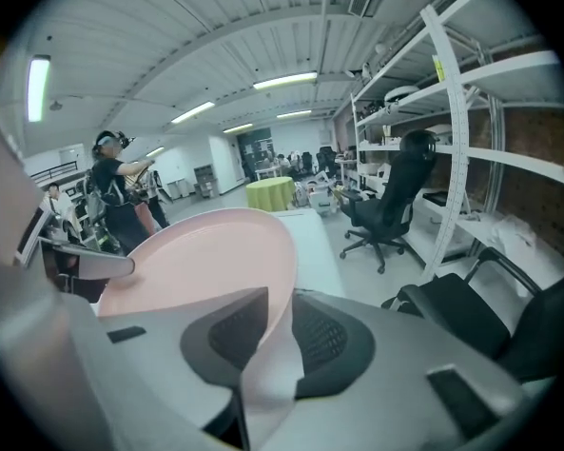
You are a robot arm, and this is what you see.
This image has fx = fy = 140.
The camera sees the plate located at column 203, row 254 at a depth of 0.190m.
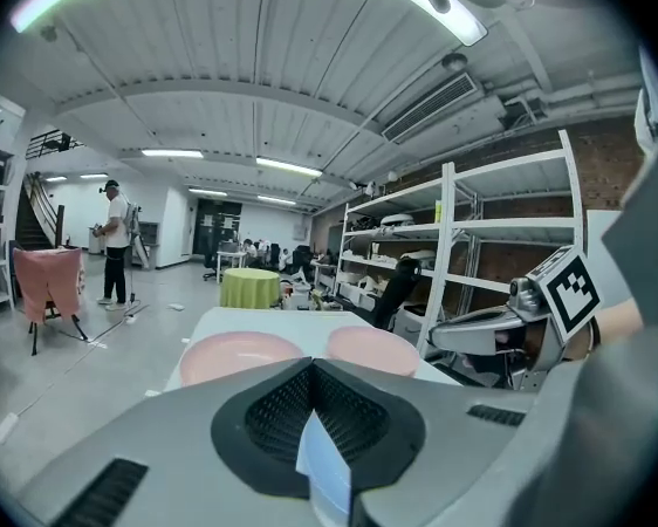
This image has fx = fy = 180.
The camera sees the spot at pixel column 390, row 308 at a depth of 1.488m.
